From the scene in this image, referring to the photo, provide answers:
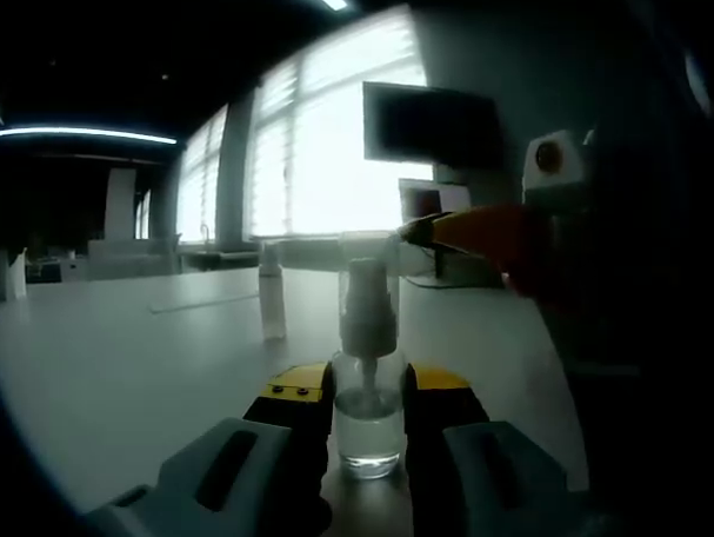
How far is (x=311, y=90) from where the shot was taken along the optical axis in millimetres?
1571

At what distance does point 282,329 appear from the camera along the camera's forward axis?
30.3cm

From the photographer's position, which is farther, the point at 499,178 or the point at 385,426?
the point at 499,178

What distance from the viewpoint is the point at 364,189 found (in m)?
1.425

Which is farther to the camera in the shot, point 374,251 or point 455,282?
point 455,282

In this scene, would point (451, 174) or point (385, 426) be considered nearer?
point (385, 426)

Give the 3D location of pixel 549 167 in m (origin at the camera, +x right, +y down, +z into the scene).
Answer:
(0.151, -0.077, 0.140)

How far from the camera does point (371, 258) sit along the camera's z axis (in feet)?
0.304

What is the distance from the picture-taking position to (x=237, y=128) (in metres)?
2.119

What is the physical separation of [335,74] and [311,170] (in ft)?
2.564

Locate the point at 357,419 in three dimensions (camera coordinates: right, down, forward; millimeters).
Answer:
(0, 63, 91)

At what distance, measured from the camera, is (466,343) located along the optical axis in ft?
0.876

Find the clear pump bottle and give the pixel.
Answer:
[367, 425]

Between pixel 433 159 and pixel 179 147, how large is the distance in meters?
4.273

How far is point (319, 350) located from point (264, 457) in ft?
0.756

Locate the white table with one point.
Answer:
(115,372)

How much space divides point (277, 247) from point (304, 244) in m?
1.457

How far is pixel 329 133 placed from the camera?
59.74 inches

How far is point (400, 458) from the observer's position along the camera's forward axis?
10.6 cm
